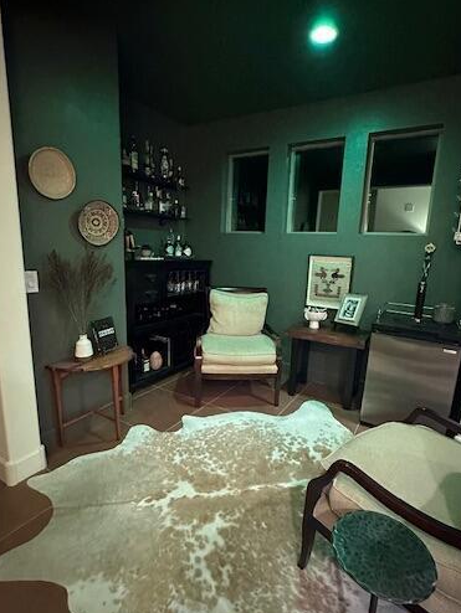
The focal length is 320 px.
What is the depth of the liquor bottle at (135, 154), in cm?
300.8
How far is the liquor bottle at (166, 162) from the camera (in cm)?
344.6
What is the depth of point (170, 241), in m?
3.695
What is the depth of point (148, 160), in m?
3.270
